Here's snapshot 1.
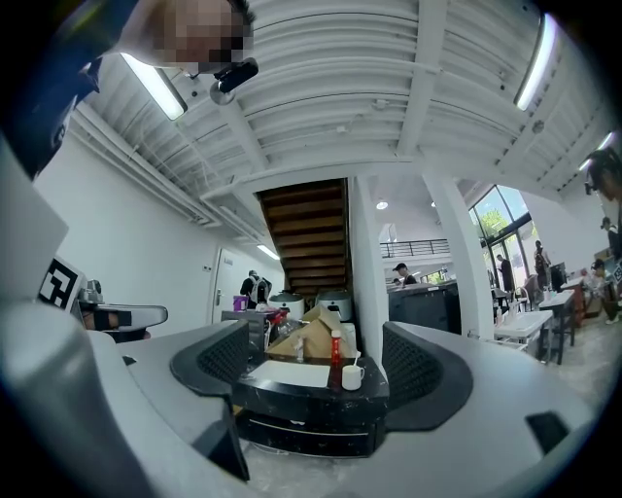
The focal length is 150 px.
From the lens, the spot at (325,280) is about 3.0 m away.
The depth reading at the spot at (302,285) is 3.1 m.
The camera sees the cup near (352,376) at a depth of 0.5 m.
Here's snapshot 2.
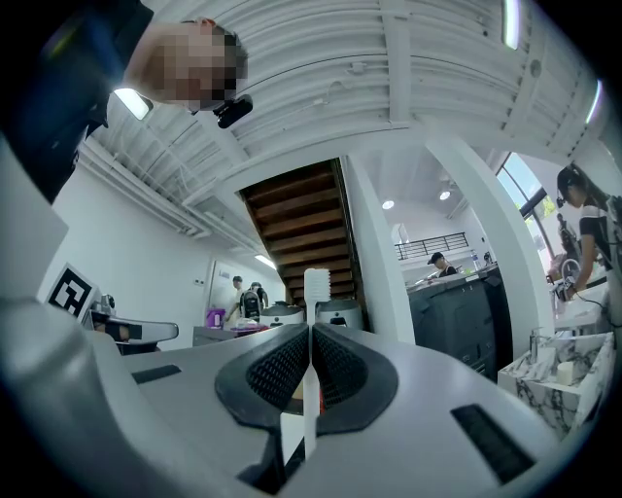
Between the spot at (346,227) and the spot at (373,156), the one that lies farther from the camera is the spot at (373,156).
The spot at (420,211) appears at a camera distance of 5.8 m.
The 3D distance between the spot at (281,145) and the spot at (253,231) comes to 1.6 m.
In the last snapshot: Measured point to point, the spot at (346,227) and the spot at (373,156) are 3.4 m apart.
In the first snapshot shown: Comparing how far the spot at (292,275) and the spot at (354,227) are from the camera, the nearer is the spot at (354,227).
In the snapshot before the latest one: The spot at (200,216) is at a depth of 2.0 m.
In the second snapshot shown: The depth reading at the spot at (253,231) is 2.5 m.
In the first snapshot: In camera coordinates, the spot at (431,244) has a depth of 6.0 m.
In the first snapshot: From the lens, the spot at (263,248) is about 3.5 m away.
